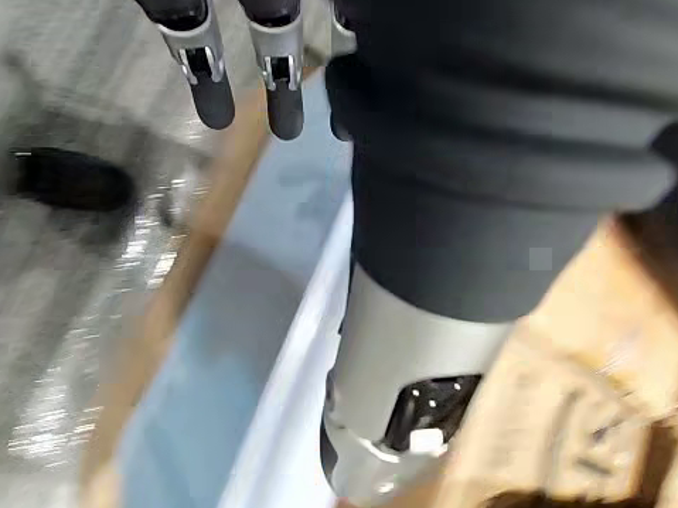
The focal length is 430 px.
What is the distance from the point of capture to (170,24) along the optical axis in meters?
0.127

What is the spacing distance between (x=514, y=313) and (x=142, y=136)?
22.29 inches

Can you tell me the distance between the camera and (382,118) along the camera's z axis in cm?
6.1

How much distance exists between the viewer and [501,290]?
0.070 meters

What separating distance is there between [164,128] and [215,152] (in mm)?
70

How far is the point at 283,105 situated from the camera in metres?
0.173

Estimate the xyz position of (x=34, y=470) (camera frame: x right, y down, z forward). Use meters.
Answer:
(-0.353, 0.250, 0.505)

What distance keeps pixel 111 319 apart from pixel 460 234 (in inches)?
22.29

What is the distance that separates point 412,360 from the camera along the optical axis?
0.082 m

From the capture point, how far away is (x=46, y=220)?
494 mm

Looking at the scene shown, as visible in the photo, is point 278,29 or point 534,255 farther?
point 278,29

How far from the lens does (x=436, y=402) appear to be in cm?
8.8

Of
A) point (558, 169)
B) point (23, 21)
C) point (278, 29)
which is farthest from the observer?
point (23, 21)

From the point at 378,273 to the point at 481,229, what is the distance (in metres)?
0.022

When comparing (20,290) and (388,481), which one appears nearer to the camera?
(388,481)

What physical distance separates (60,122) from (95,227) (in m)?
0.128

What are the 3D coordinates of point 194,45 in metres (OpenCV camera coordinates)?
(-0.047, -0.068, 0.136)

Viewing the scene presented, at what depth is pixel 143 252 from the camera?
549 mm

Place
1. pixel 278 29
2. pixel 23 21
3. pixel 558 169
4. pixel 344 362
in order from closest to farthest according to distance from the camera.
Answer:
pixel 558 169
pixel 344 362
pixel 278 29
pixel 23 21

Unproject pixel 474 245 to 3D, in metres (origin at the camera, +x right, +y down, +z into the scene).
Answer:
(0.021, -0.001, 0.065)

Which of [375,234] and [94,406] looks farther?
[94,406]

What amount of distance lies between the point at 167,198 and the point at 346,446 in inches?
20.61

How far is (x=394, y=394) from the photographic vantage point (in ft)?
0.290
